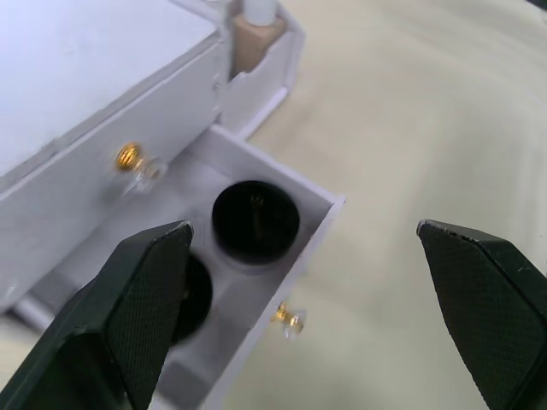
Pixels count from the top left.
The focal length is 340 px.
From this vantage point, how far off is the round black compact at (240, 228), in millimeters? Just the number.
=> 194
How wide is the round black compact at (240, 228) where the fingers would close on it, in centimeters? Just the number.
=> 5.1
